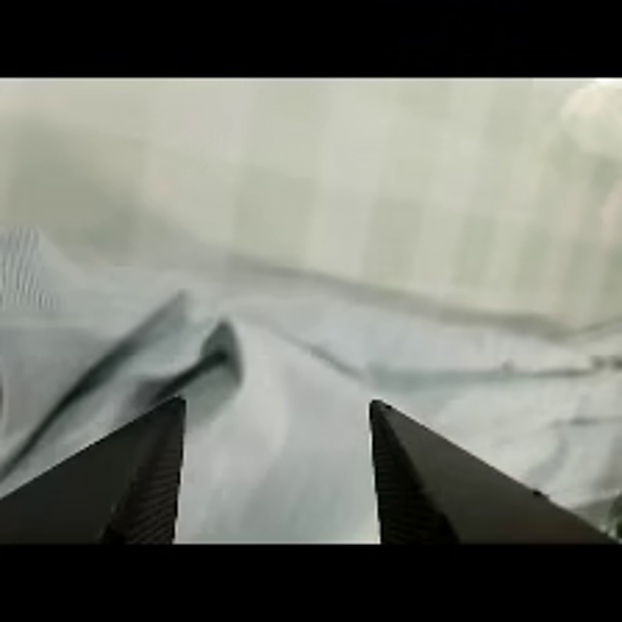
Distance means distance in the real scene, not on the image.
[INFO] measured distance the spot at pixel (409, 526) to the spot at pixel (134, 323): 14.3 cm.
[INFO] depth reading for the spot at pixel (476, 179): 34.1 cm.
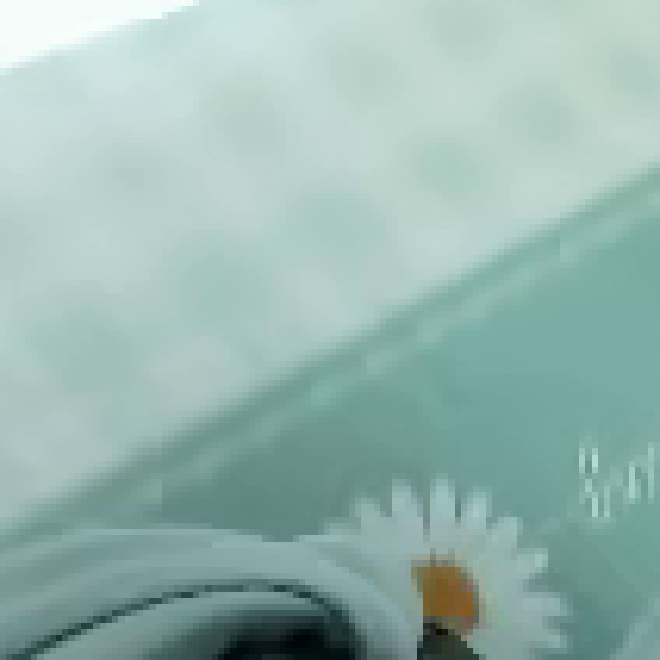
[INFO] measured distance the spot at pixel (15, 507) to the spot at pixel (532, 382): 26.1 cm.
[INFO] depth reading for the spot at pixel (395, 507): 68.2 cm.
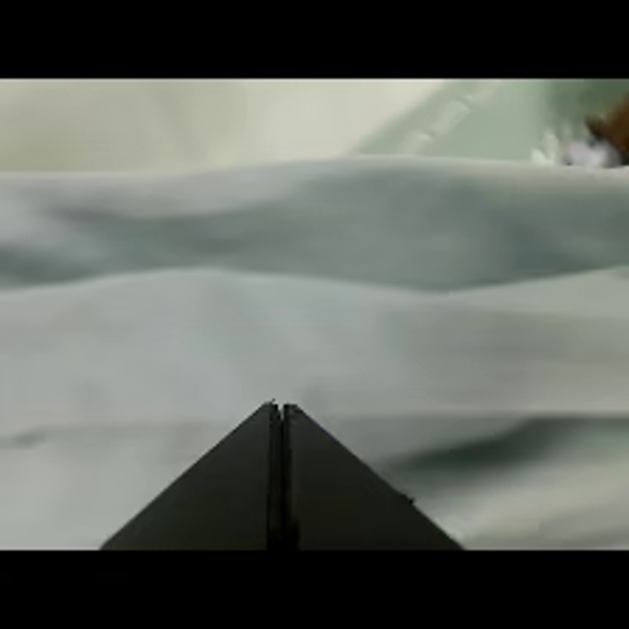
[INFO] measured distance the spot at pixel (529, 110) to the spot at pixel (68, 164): 28.8 cm.
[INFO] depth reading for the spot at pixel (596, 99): 44.9 cm.
